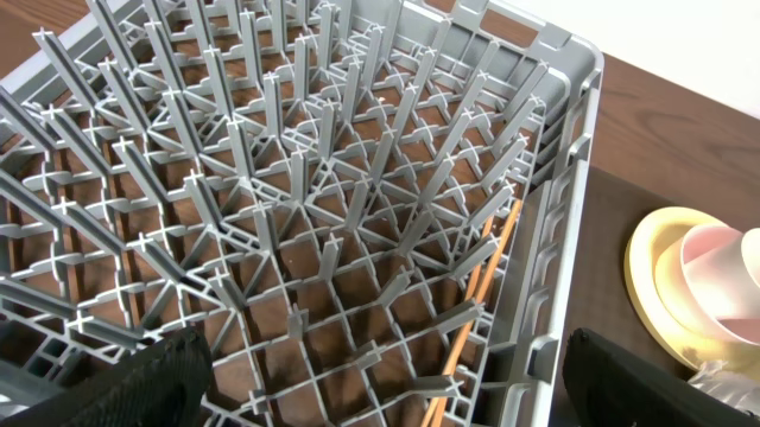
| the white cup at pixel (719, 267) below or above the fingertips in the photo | above |
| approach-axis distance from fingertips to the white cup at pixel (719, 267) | 21.3 cm |
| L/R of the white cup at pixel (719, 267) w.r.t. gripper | right |
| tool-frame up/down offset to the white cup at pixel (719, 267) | down by 11.9 cm |
